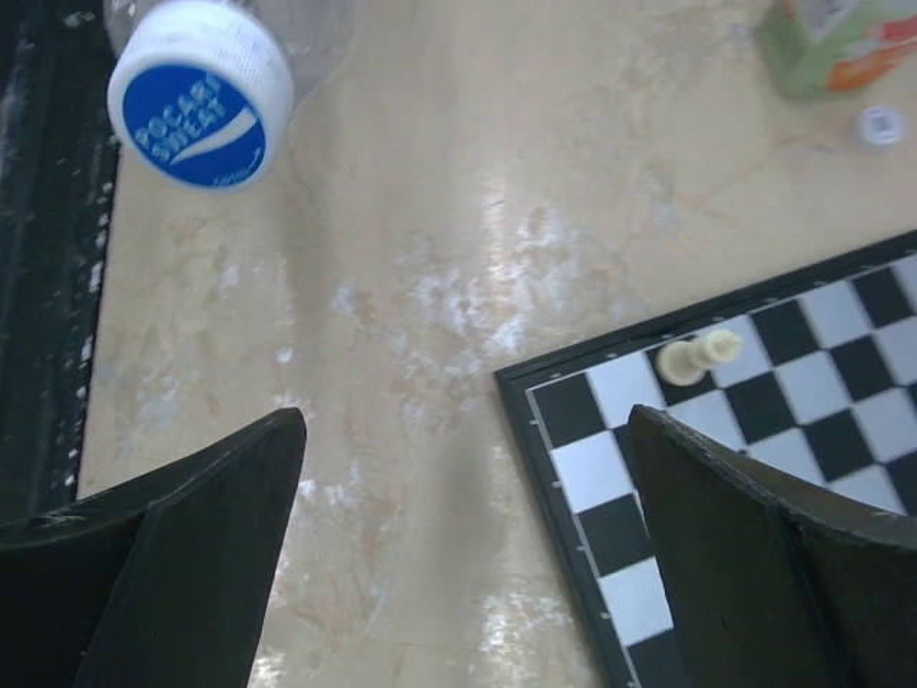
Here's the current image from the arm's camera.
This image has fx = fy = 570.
### Which direction on screen, down or up, brings the chessboard at [817, 397] to the white cap at [202, 93]?
A. up
B. down
A. up

### compared to the white cap at [202, 93], is the chessboard at [817, 397] closer to or farther from the camera?
A. farther
B. closer
A. farther

### In this photo, with respect to the white cap at [202, 93], does the chessboard at [817, 397] appear left or right?
A. left
B. right
B. right

